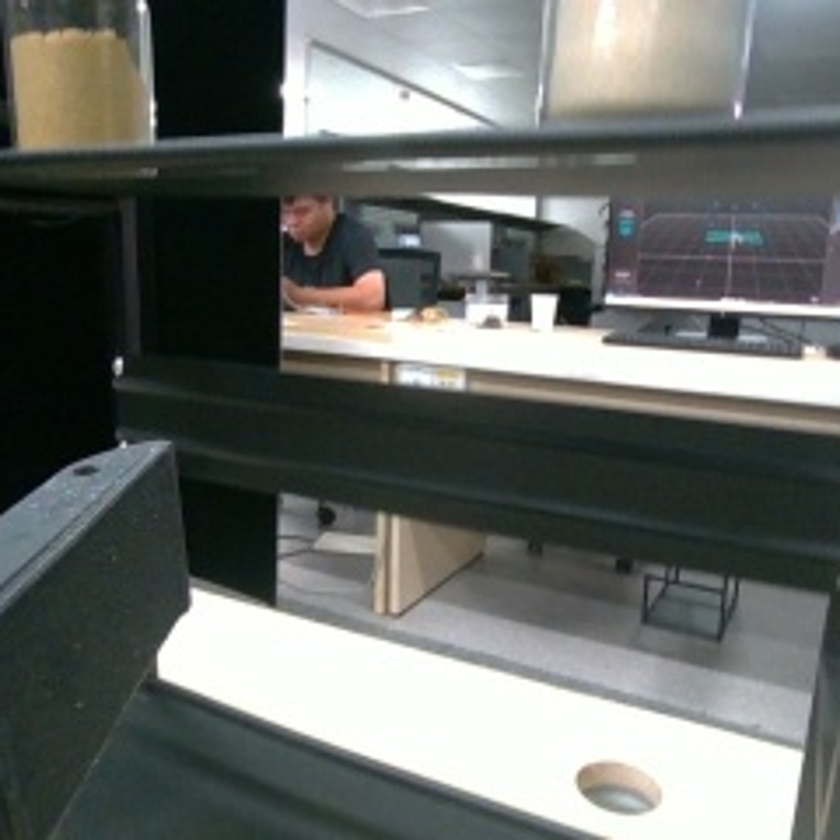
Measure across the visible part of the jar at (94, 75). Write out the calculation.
Actual size ≈ 5.6 cm
Edges: (8, 75), (152, 75)
Size in the image = 152 − 8 = 144 px
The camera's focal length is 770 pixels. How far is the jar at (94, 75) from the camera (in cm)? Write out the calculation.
Distance from the camera = focal length × actual size ÷ size in the image = 770 × 5.6 ÷ 144 = 29.9 cm
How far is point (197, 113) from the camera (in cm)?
142.7
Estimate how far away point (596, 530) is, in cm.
30.7
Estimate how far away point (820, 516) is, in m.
0.268
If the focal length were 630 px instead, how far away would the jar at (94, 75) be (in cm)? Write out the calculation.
Distance from the camera = focal length × actual size ÷ size in the image = 630 × 5.6 ÷ 144 = 24.5 cm
